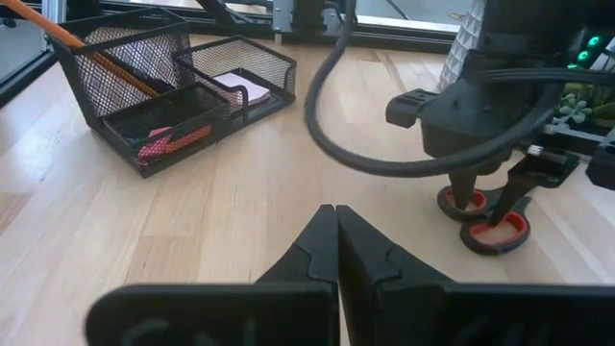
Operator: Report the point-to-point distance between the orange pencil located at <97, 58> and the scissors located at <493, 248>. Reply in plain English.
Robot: Straight-line distance, the orange pencil located at <97, 58> to the scissors located at <493, 248>: 0.360m.
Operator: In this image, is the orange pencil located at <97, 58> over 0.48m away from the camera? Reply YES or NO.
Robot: NO
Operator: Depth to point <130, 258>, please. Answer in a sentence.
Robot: The distance between the lens and point <130, 258> is 0.219m.
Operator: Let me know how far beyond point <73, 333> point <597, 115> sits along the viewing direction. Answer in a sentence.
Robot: Point <597, 115> is more remote from the camera than point <73, 333> by 0.137m.
